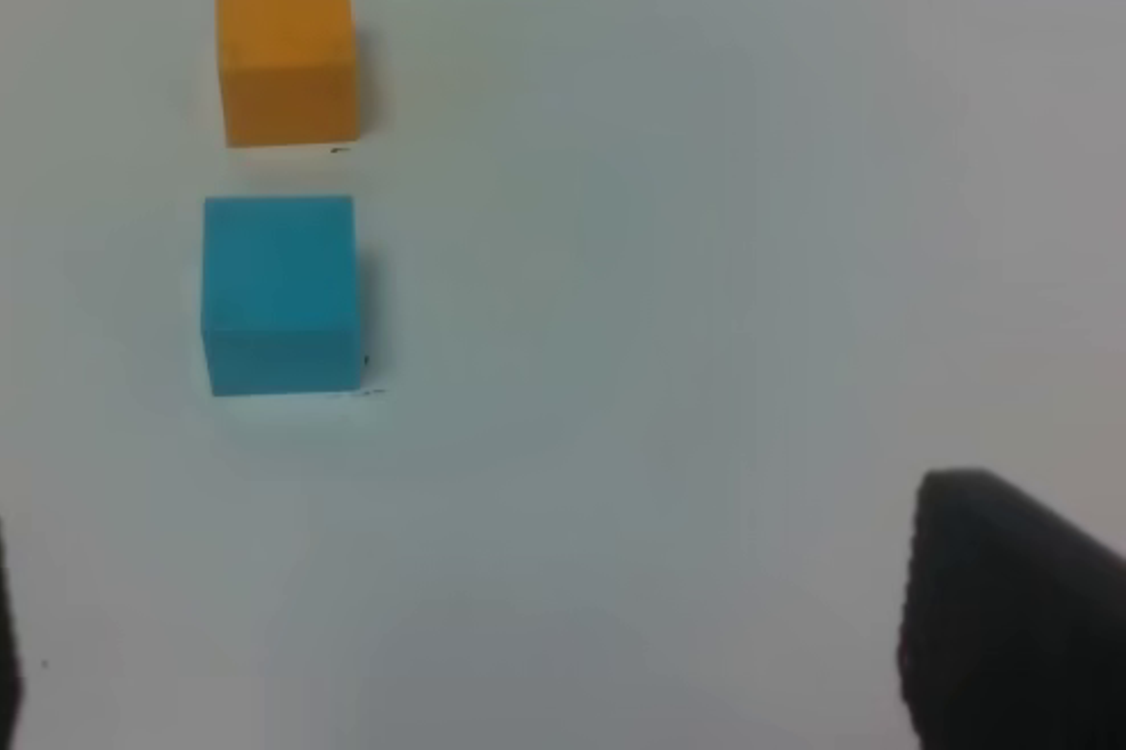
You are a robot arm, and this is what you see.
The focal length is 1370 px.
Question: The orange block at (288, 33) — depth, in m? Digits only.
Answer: 0.411

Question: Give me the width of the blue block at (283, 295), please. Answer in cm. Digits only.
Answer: 4.0

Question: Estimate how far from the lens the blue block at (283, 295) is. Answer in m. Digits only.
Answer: 0.358

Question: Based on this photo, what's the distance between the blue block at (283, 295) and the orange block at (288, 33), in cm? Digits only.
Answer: 9.2

